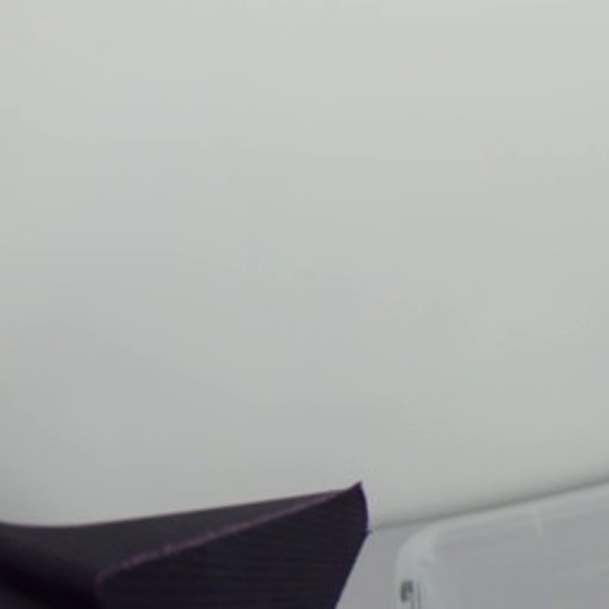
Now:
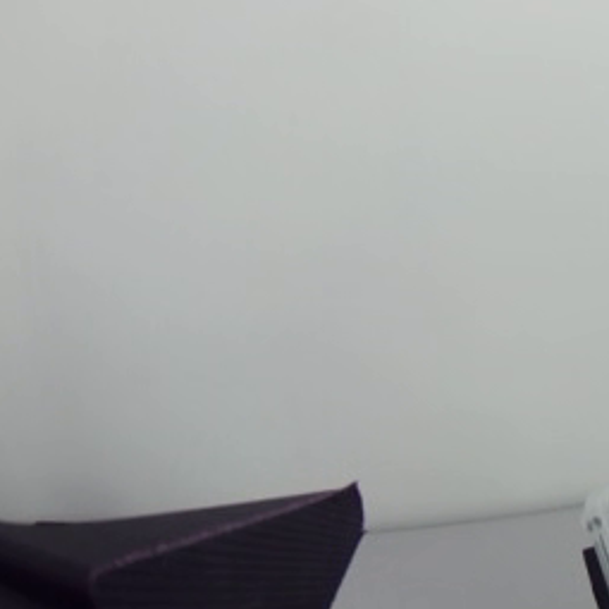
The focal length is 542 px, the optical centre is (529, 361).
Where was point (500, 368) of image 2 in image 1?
[352, 351]
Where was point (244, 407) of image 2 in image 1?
[84, 413]
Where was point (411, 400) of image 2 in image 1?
[254, 395]
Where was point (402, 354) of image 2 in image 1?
[237, 341]
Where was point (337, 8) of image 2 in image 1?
out of view
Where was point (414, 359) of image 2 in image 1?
[251, 345]
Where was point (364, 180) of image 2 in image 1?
[184, 134]
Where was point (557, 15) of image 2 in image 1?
out of view
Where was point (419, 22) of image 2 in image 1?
out of view
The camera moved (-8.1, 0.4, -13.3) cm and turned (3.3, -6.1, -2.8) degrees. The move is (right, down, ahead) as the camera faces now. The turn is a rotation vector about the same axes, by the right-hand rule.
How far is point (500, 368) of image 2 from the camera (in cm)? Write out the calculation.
Match in image 1: (352, 351)
Lens distortion: too large to triangulate
Estimated depth ~ 65.3 cm
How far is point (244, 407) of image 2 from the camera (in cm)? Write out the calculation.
Match in image 1: (84, 413)
Lens distortion: too large to triangulate
Estimated depth ~ 63.9 cm
